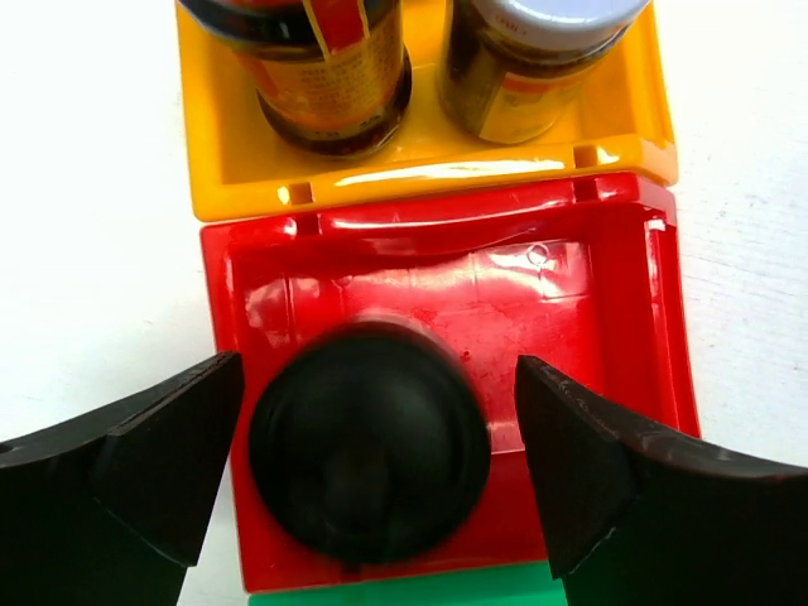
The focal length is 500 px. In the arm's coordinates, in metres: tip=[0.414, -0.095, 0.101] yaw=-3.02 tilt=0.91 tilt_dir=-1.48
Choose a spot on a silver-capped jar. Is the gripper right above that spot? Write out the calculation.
Silver-capped jar: pixel (537, 65)
Spot straight below the gripper: (376, 363)
Gap right in the image ≈ 0.051 m
Gap up in the image ≈ 0.093 m
Image right, in the arm's axes = (cos(yaw), sin(yaw)) = (cos(-3.02), sin(-3.02)) = (-0.993, -0.121)
Image up, in the arm's axes = (-sin(yaw), cos(yaw)) = (0.121, -0.993)
Move = gap right × image right + gap up × image up = 0.051 × (-0.993, -0.121) + 0.093 × (0.121, -0.993) = (-0.039, -0.099) m
Goal = tip + move = (0.414, -0.095) + (-0.039, -0.099) = (0.375, -0.194) m
Length of the move = √((-0.039)² + (-0.099)²) = 0.106 m
Lined up (within 0.02 m)? 0.106 ≥ 0.02, so no
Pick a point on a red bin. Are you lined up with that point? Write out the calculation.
Red bin: pixel (594, 317)
Spot straight below the gripper: (376, 363)
Gap right in the image ≈ 0.101 m
Gap up in the image ≈ 0.014 m
Image right, in the arm's axes = (cos(yaw), sin(yaw)) = (cos(-3.02), sin(-3.02)) = (-0.993, -0.121)
Image up, in the arm's axes = (-sin(yaw), cos(yaw)) = (0.121, -0.993)
Move = gap right × image right + gap up × image up = 0.101 × (-0.993, -0.121) + 0.014 × (0.121, -0.993) = (-0.099, -0.026) m
Goal = tip + move = (0.414, -0.095) + (-0.099, -0.026) = (0.315, -0.121) m
Length of the move = √((-0.099)² + (-0.026)²) = 0.102 m
Lined up (within 0.02 m)? 0.102 ≥ 0.02, so no
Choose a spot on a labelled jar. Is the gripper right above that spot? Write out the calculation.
Labelled jar: pixel (331, 76)
Spot straight below the gripper: (376, 363)
Gap right in the image ≈ -0.013 m
Gap up in the image ≈ 0.084 m
Image right, in the arm's axes = (cos(yaw), sin(yaw)) = (cos(-3.02), sin(-3.02)) = (-0.993, -0.121)
Image up, in the arm's axes = (-sin(yaw), cos(yaw)) = (0.121, -0.993)
Move = gap right × image right + gap up × image up = -0.013 × (-0.993, -0.121) + 0.084 × (0.121, -0.993) = (0.023, -0.082) m
Goal = tip + move = (0.414, -0.095) + (0.023, -0.082) = (0.437, -0.177) m
Length of the move = √(0.023² + (-0.082)²) = 0.085 m
Lined up (within 0.02 m)? 0.085 ≥ 0.02, so no
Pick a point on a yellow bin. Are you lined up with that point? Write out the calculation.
Yellow bin: pixel (229, 166)
Spot straight below the gripper: (376, 363)
Gap right in the image ≈ -0.048 m
Gap up in the image ≈ 0.063 m
Image right, in the arm's axes = (cos(yaw), sin(yaw)) = (cos(-3.02), sin(-3.02)) = (-0.993, -0.121)
Image up, in the arm's axes = (-sin(yaw), cos(yaw)) = (0.121, -0.993)
Move = gap right × image right + gap up × image up = -0.048 × (-0.993, -0.121) + 0.063 × (0.121, -0.993) = (0.055, -0.057) m
Goal = tip + move = (0.414, -0.095) + (0.055, -0.057) = (0.469, -0.152) m
Length of the move = √(0.055² + (-0.057)²) = 0.079 m
Lined up (within 0.02 m)? 0.079 ≥ 0.02, so no
